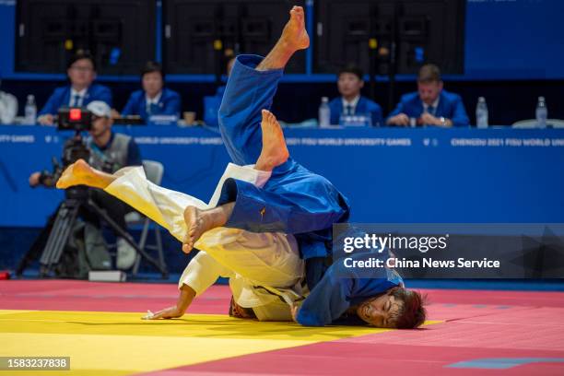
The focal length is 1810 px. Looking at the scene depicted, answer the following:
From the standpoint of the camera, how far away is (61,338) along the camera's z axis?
23.8 feet

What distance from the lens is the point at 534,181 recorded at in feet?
49.0

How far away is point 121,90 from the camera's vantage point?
21.5m

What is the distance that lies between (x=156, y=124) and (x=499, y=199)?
10.2 feet

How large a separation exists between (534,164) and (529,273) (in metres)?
1.87

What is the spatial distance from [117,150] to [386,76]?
3884 millimetres

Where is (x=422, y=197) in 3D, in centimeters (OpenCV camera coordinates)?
(117, 8, 1514)

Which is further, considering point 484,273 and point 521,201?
point 521,201

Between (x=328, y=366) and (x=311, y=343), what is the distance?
1182mm

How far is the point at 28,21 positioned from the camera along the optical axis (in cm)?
1793

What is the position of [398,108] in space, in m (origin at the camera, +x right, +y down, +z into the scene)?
(1.07, -0.73, 16.72)

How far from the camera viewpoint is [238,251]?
8244 mm

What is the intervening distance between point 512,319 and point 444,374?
4016mm

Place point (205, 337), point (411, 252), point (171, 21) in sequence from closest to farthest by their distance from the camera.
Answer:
1. point (205, 337)
2. point (411, 252)
3. point (171, 21)

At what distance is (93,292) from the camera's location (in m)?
12.7

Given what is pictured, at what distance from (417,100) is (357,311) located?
8.29 metres

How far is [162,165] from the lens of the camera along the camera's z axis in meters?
15.7

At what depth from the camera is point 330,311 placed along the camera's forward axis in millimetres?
8323

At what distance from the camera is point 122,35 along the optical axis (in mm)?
17842

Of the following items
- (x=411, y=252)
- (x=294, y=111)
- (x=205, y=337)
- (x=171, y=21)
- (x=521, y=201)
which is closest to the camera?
(x=205, y=337)

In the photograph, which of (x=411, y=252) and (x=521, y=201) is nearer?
(x=411, y=252)

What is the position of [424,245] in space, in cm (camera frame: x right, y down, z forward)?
(92, 37, 1172)

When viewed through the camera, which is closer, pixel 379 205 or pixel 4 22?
pixel 379 205
